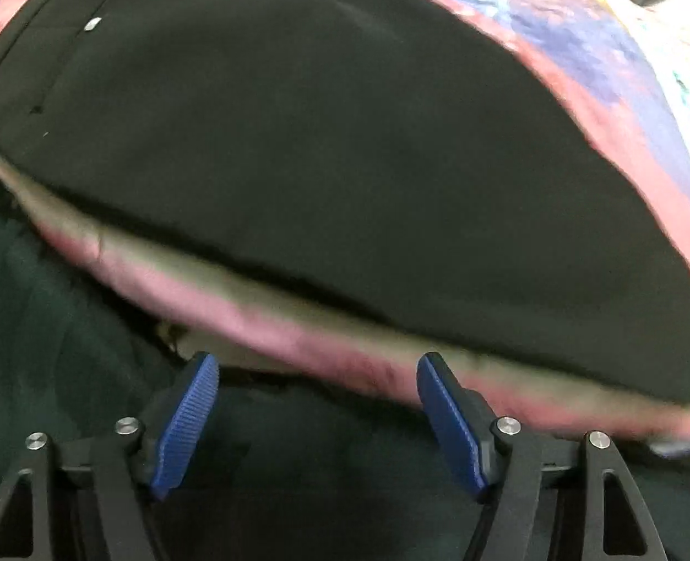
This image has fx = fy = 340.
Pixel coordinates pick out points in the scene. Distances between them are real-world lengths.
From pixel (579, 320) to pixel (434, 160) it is 5in.
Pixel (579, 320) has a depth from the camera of 7in.
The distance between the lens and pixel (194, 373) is 4in.
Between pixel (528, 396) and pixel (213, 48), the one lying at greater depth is pixel (528, 396).
